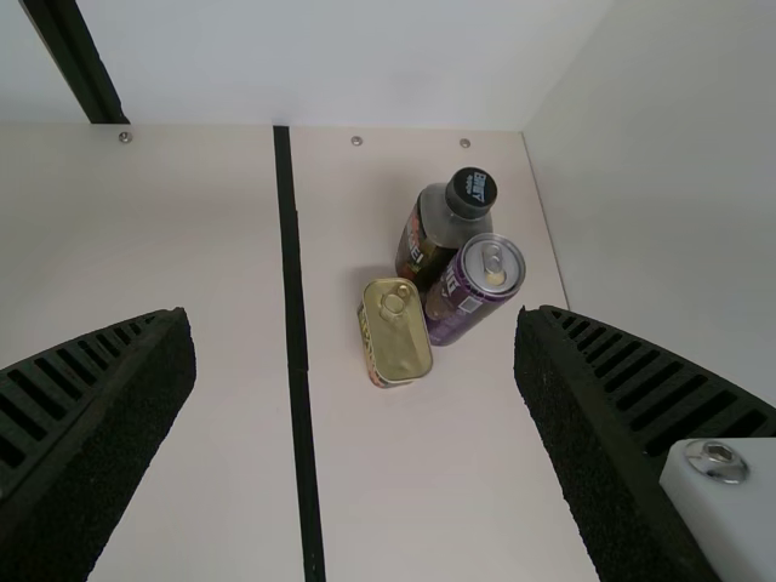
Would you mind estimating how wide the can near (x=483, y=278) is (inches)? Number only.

2.0

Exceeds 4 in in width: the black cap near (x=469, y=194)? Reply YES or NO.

NO.

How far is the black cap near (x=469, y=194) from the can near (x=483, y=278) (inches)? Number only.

2.7

